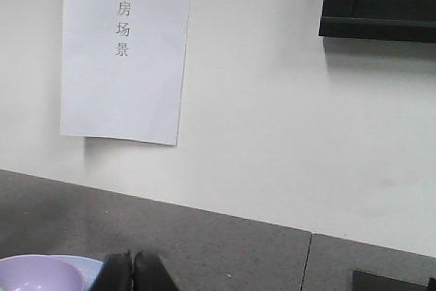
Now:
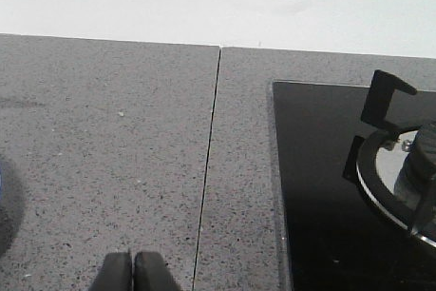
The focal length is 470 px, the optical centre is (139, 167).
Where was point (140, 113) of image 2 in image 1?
[243, 277]
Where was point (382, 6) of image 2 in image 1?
out of view
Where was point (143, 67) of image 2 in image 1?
[248, 240]
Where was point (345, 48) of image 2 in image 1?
[419, 250]
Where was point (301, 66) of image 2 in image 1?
[380, 259]
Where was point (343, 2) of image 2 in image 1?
[416, 214]
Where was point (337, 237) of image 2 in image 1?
out of view
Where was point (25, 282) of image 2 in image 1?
out of view
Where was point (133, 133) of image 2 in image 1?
out of view
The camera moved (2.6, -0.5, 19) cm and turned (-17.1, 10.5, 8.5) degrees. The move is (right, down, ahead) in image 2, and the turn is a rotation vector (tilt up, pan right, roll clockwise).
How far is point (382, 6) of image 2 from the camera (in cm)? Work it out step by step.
Same point in image 1: out of view, so can't triangulate
Estimated depth ≈ 56.5 cm
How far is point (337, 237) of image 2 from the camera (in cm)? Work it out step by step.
Same point in image 1: out of view, so can't triangulate
Estimated depth ≈ 32.9 cm
